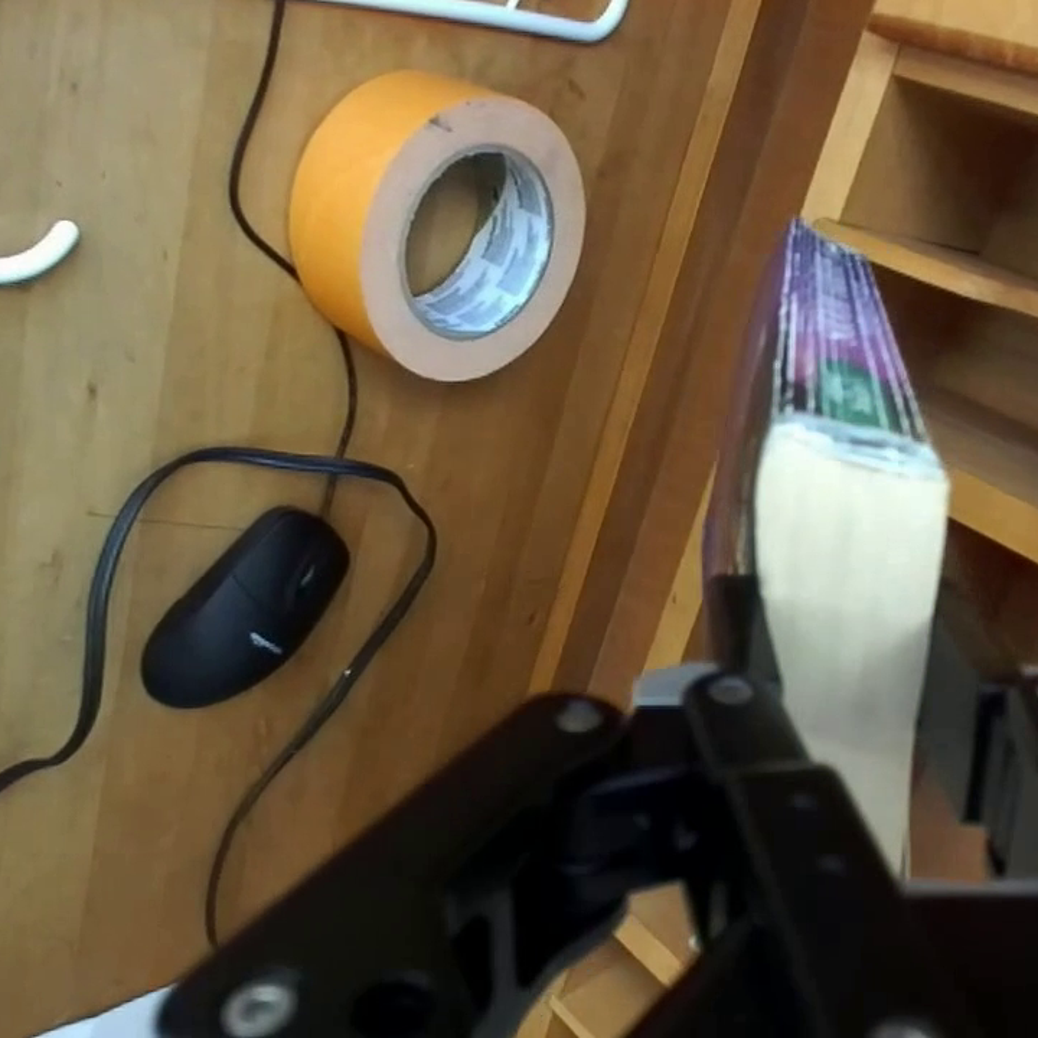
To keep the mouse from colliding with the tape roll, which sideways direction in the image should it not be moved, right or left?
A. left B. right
B

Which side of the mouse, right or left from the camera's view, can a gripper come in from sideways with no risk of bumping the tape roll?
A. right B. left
B

